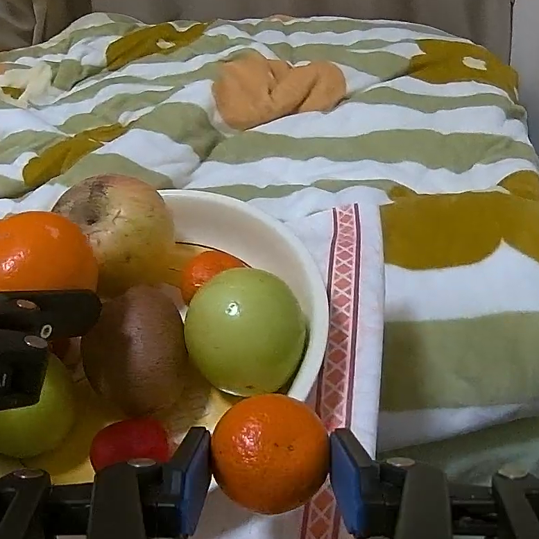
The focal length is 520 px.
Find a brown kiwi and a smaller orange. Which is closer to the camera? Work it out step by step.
Brown kiwi: pixel (134, 355), depth ≈ 21.7 cm
Smaller orange: pixel (268, 449), depth ≈ 13.0 cm
Comparison: 13.0 < 21.7
Answer: smaller orange
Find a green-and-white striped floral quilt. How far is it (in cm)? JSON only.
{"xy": [295, 117], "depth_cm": 76.6}
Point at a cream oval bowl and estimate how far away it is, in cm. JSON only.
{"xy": [207, 220], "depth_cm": 29.8}
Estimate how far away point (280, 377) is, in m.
0.21
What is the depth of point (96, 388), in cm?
22.5
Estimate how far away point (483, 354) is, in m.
0.39
